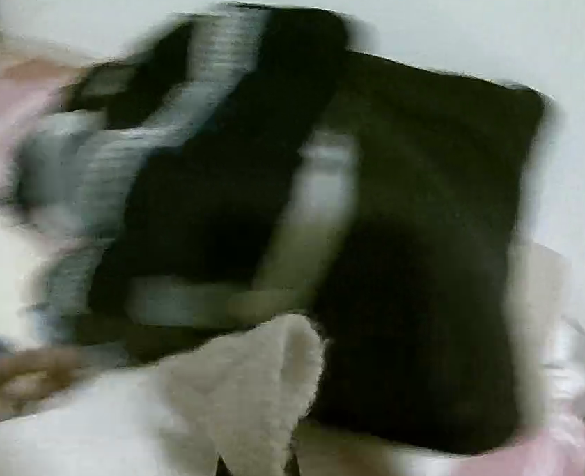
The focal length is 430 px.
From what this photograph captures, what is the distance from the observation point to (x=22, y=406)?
0.119 meters

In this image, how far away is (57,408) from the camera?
121 millimetres

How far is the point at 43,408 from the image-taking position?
0.120 metres

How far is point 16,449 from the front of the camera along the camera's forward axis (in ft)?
0.357

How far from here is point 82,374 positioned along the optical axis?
12.9 cm

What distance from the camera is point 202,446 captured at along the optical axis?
120 millimetres

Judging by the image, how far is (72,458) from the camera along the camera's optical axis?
4.35 inches

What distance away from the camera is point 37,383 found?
0.409ft

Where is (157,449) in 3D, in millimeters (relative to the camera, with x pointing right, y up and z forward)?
(-42, -65, 117)

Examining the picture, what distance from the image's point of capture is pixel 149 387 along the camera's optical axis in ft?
0.424
